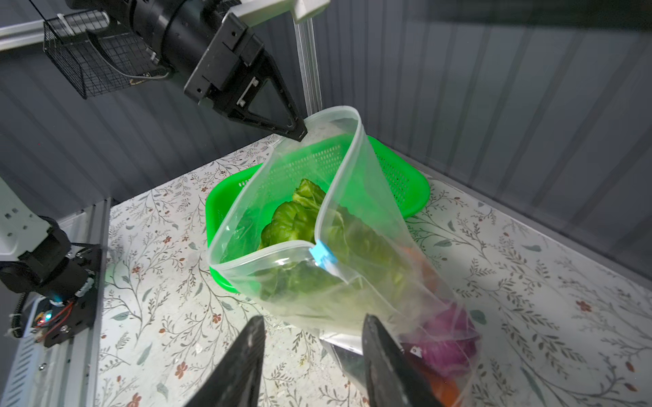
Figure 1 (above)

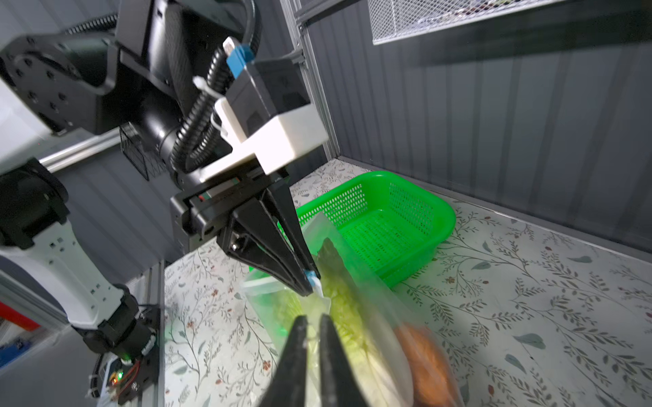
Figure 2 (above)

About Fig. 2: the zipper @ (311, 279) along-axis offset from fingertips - 6.8 centimeters
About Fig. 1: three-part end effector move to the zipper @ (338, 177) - 1.7 centimeters to the right, 3.3 centimeters up and 7.5 centimeters forward
